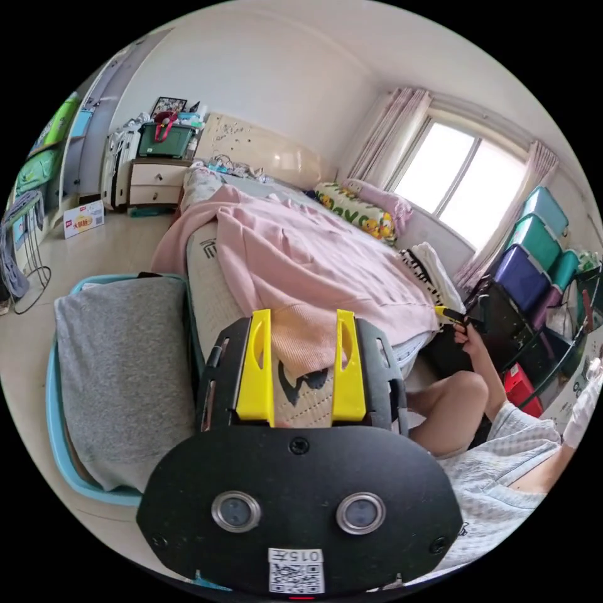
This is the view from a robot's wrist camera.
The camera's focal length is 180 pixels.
the spot at (169, 218) further than 2.8 m from cam
=> nope
The spot at (247, 237) is how far from the camera? Reply in plain English.
=> From where the picture was taken, the spot at (247, 237) is about 0.28 m away.
camera to the spot at (333, 178) distance pls
Reply in plain English.
=> The depth of the spot at (333, 178) is 2.59 m.
How far are the spot at (345, 201) and the spot at (333, 178) from each other? Reply in plain English.
=> The Euclidean distance from the spot at (345, 201) to the spot at (333, 178) measures 1.38 m.
